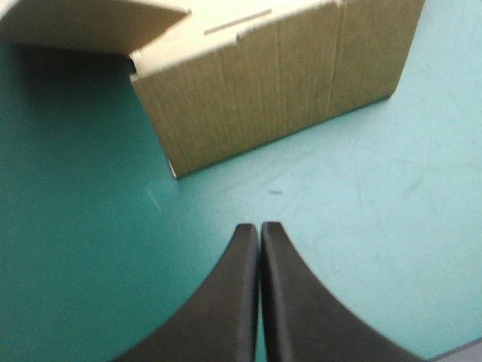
Estimate the distance from the fingertips to the box at (275, 53). (Unit: mm)

127 mm.

